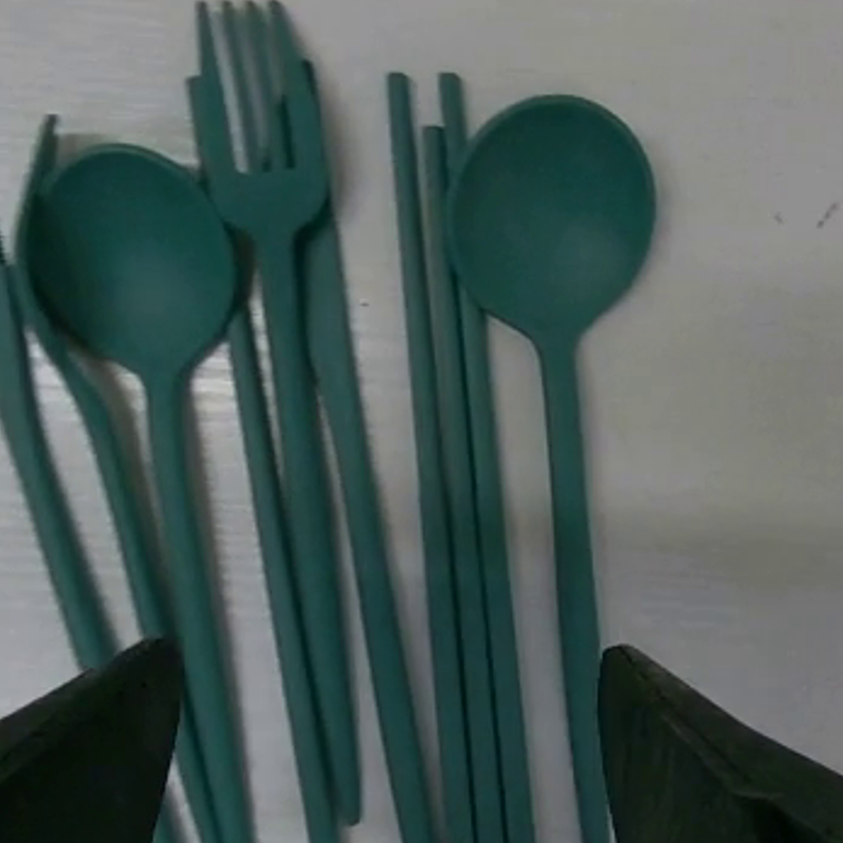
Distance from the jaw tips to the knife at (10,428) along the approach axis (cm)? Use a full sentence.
The forward distance from the fingertips along the gripper's pointing direction to the knife at (10,428) is 7.2 centimeters.
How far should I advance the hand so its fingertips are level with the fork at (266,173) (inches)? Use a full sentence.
The fork at (266,173) lies ahead of the gripper tips, along the gripper axis, by 3.9 inches.
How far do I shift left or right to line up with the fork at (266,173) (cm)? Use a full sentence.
Relative to the jaws, the side-to-side position of the fork at (266,173) is 2.6 centimeters to the left.
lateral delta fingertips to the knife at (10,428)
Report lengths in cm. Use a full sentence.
I need to move sideways to line up with the knife at (10,428), and the move is 8.5 centimeters to the left.
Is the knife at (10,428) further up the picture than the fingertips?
Yes.
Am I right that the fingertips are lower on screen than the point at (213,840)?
No.
